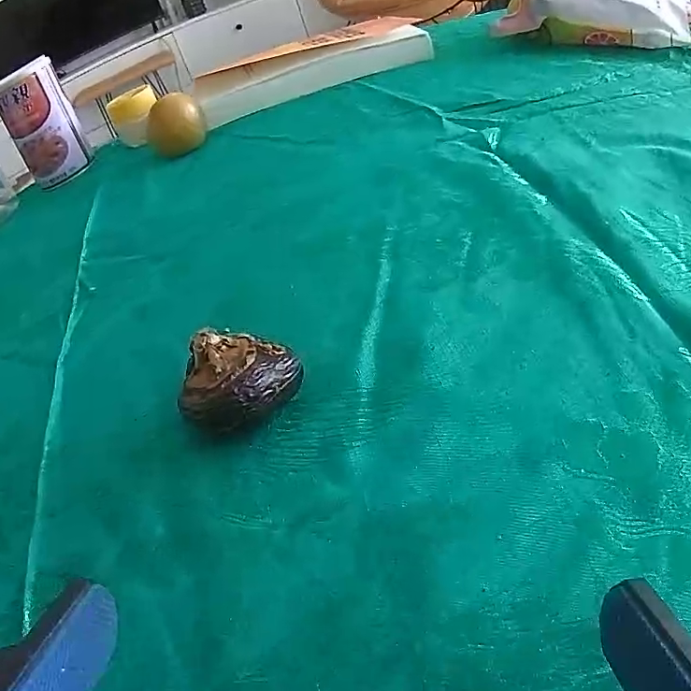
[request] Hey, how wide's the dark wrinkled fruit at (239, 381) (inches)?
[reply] around 1.4 inches
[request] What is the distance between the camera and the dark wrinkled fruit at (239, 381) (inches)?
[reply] around 6.8 inches
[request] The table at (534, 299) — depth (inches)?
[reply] around 7.7 inches
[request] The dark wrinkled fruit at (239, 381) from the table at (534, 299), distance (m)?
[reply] around 0.107 meters
